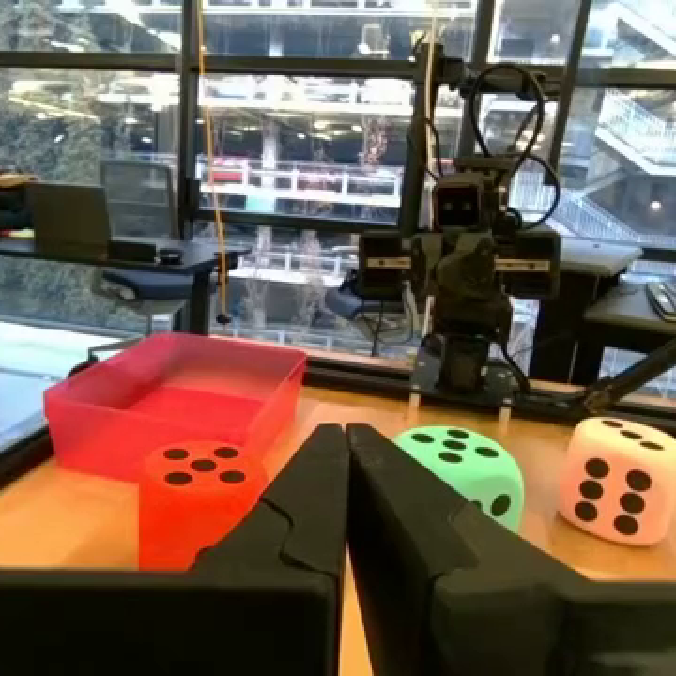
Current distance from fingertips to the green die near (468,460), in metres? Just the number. 0.32
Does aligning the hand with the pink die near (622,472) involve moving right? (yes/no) yes
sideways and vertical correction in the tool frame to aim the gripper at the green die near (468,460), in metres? 0.11 to the right; 0.15 down
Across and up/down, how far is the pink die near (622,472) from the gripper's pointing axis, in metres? 0.25 to the right; 0.19 down
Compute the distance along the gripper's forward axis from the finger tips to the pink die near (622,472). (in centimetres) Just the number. 30
